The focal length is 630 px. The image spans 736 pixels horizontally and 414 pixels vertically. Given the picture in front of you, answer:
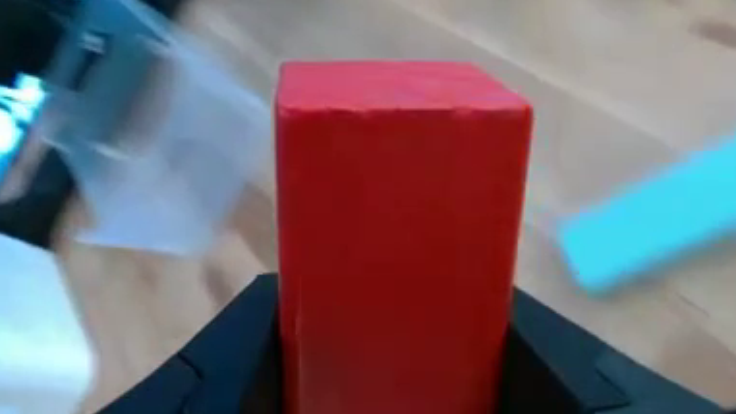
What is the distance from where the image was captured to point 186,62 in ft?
1.69

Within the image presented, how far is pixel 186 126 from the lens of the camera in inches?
19.13

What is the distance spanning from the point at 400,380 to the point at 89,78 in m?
0.51

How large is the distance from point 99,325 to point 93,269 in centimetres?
5.5

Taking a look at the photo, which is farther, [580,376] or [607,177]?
[607,177]

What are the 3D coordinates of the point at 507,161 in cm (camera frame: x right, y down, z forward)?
(1.6, -0.5, 7.6)

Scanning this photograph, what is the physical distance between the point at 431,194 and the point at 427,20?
0.31 metres

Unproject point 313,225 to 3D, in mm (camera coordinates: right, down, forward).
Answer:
(-7, 2, 76)

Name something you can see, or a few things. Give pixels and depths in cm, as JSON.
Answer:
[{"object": "teal bar", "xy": [704, 204], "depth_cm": 23.4}]

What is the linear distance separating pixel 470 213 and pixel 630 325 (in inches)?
7.94

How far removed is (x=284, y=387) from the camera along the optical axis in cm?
8.6

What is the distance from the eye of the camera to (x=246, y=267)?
1.310ft

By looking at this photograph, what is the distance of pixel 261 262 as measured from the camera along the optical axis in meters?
0.39

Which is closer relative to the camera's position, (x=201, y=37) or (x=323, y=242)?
(x=323, y=242)

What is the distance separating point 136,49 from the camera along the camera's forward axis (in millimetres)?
522

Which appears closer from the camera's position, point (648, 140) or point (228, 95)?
point (648, 140)

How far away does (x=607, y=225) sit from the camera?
0.25 m

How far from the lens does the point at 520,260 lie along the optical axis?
0.29m
